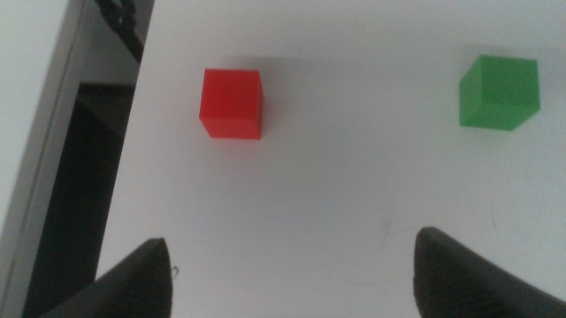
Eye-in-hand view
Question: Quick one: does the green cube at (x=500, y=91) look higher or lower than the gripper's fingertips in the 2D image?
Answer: higher

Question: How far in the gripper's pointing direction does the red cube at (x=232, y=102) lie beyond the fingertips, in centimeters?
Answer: 24.3 centimeters

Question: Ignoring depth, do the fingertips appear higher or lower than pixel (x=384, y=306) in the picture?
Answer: higher

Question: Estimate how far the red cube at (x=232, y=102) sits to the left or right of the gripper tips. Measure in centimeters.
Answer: 4.8 centimeters to the left

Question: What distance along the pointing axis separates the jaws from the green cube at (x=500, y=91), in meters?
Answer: 0.242 meters

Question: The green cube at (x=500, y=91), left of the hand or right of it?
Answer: right

